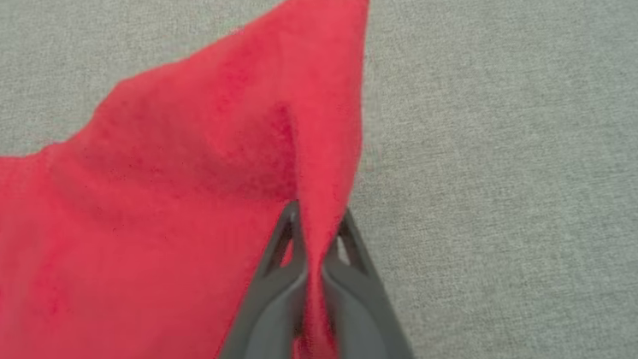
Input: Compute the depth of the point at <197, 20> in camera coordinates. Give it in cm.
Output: 25.8
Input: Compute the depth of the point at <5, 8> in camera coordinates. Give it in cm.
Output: 27.9
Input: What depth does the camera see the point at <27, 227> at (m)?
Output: 0.178
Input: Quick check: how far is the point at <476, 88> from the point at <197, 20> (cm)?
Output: 16.9
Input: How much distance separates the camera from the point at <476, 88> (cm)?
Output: 22.9
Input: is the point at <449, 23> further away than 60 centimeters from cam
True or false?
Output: False
